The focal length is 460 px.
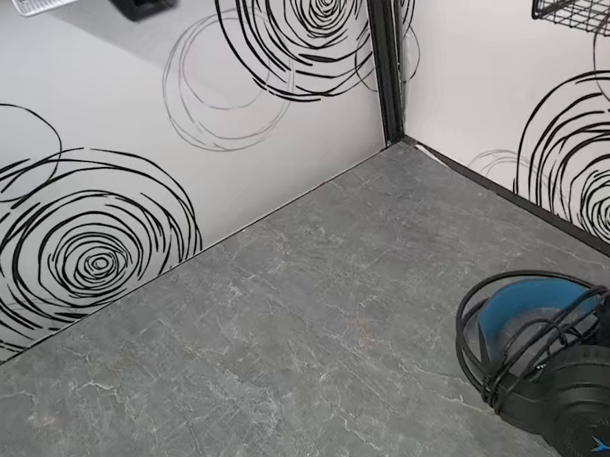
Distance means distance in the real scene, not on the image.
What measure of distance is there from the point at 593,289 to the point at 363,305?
0.26m

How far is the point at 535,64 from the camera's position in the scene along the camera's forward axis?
22.54 inches

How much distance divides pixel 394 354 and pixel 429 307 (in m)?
0.07

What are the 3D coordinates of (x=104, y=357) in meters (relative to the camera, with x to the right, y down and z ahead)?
(-0.241, 0.148, 0.613)

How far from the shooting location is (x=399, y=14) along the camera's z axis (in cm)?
76.9

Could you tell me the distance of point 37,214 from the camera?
662mm

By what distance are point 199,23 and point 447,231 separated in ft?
1.42

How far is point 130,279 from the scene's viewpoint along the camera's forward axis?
766mm

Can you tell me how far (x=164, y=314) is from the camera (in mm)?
642

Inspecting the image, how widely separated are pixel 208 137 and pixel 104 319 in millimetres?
280

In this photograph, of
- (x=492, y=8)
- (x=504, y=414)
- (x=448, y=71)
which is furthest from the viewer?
(x=448, y=71)

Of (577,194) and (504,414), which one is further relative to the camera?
(577,194)

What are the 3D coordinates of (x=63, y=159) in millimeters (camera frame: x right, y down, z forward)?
(-308, -85, 649)

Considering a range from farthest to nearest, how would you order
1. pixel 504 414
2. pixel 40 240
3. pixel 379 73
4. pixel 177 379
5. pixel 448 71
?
pixel 379 73 → pixel 448 71 → pixel 40 240 → pixel 177 379 → pixel 504 414

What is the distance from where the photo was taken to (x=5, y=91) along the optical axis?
0.59 metres

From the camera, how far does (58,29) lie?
585 millimetres

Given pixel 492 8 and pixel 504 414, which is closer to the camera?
pixel 504 414

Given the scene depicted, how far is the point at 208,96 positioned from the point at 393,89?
332 millimetres

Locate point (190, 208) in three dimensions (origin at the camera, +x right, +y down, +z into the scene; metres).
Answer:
(-0.175, -0.030, 0.762)

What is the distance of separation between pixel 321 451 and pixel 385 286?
0.21m

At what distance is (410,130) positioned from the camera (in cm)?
87.2

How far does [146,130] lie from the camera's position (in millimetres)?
682

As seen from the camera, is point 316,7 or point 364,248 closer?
point 364,248
